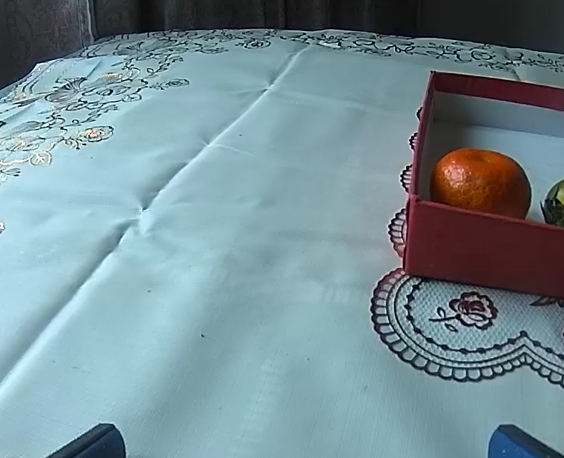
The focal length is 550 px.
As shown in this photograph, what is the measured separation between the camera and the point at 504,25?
3.728ft

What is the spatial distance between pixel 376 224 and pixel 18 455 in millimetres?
177

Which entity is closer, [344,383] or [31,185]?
[344,383]

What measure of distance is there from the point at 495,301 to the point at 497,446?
8.5 centimetres

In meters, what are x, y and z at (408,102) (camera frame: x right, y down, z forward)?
(0.092, -0.095, 0.394)

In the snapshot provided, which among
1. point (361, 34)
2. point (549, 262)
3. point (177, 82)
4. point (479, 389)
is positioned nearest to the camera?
point (479, 389)

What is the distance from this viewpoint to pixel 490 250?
199 mm

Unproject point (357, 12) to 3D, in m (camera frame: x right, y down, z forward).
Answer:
(0.161, -0.482, 1.155)

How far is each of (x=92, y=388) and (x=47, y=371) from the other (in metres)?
0.021

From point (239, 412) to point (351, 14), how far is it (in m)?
1.138

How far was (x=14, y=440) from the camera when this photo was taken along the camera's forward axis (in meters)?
0.152

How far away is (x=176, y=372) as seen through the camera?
0.583 feet

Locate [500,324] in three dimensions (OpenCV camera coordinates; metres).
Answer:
(0.081, 0.034, 0.192)

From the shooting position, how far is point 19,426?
0.157 metres

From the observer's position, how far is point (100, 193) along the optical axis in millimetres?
288

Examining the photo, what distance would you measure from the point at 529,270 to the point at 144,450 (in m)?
0.152

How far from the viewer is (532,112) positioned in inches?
13.31

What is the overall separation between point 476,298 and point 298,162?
13.8 cm

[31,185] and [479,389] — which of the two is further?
[31,185]

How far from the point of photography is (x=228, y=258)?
232mm

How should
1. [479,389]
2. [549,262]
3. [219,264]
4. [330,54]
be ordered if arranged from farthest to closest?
[330,54]
[219,264]
[549,262]
[479,389]

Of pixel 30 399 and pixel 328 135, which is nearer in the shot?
pixel 30 399

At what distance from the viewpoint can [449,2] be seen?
1198mm
